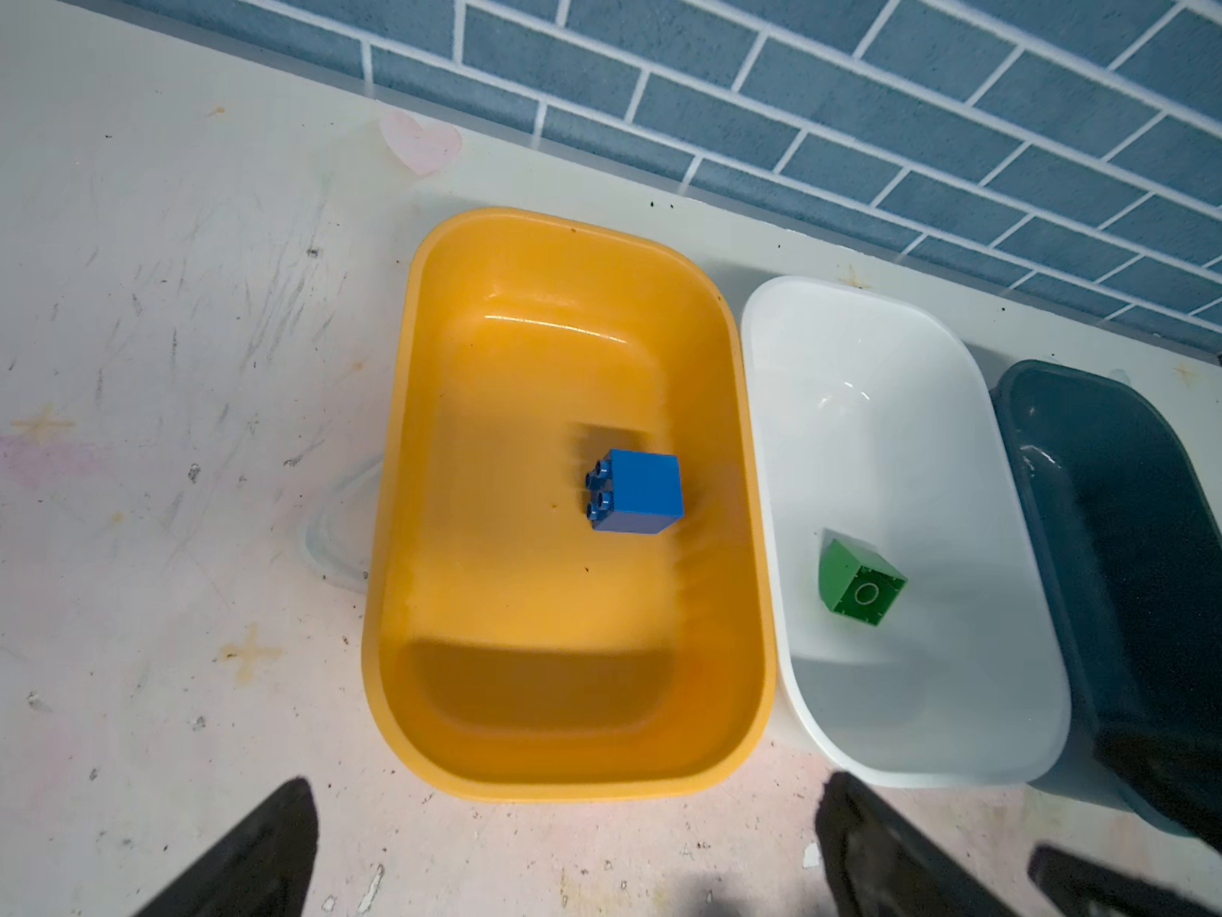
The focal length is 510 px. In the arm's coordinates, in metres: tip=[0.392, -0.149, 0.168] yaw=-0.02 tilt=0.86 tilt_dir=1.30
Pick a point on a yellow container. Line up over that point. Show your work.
Yellow container: pixel (571, 663)
Spot straight below the gripper: (465, 745)
Gap right in the picture ≈ 0.050 m
Gap up in the picture ≈ 0.033 m
Picture right, in the arm's axes = (cos(yaw), sin(yaw)) = (cos(-0.02), sin(-0.02)) = (1.000, -0.020)
Picture up, in the arm's axes = (-sin(yaw), cos(yaw)) = (0.020, 1.000)
Move = gap right × picture right + gap up × picture up = 0.050 × (1.000, -0.020) + 0.033 × (0.020, 1.000) = (0.051, 0.032) m
Goal = tip + move = (0.392, -0.149) + (0.051, 0.032) = (0.443, -0.117) m
Length of the move = √(0.051² + 0.032²) = 0.060 m
Already lined up (within 0.02 m)? 0.060 ≥ 0.02, so no
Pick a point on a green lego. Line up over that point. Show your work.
Green lego: pixel (861, 584)
Spot straight below the gripper: (465, 745)
Gap right in the picture ≈ 0.213 m
Gap up in the picture ≈ 0.073 m
Picture right, in the arm's axes = (cos(yaw), sin(yaw)) = (cos(-0.02), sin(-0.02)) = (1.000, -0.020)
Picture up, in the arm's axes = (-sin(yaw), cos(yaw)) = (0.020, 1.000)
Move = gap right × picture right + gap up × picture up = 0.213 × (1.000, -0.020) + 0.073 × (0.020, 1.000) = (0.214, 0.069) m
Goal = tip + move = (0.392, -0.149) + (0.214, 0.069) = (0.606, -0.080) m
Length of the move = √(0.214² + 0.069²) = 0.225 m
Already lined up (within 0.02 m)? 0.225 ≥ 0.02, so no
